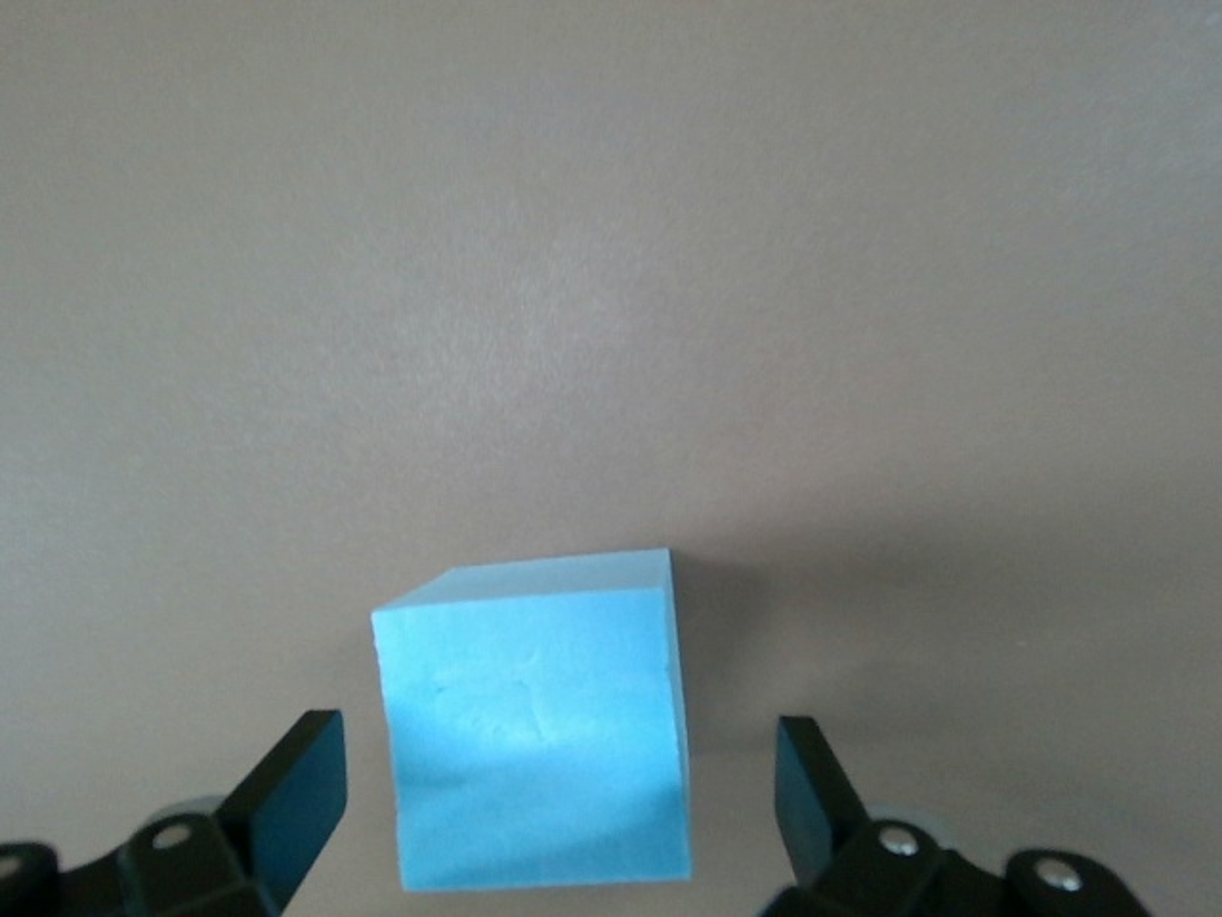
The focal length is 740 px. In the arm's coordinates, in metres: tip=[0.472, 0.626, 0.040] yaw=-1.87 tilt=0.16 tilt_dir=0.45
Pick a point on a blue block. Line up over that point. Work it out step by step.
Blue block: pixel (537, 746)
Where the gripper would land: (567, 730)
Error right in the picture ≈ -0.003 m
Error up in the picture ≈ 0.003 m
Picture right, in the arm's axes = (cos(yaw), sin(yaw)) = (cos(-1.87), sin(-1.87)) = (-0.295, -0.956)
Picture up, in the arm's axes = (-sin(yaw), cos(yaw)) = (0.956, -0.295)
Move = error right × picture right + error up × picture up = -0.003 × (-0.295, -0.956) + 0.003 × (0.956, -0.295) = (0.004, 0.002) m
Target = tip + move = (0.472, 0.626) + (0.004, 0.002) = (0.476, 0.628) m
Distance to move = √(0.004² + 0.002²) = 0.004 m
Lined up to begin with (within 0.02 m)? 0.004 < 0.02, so yes
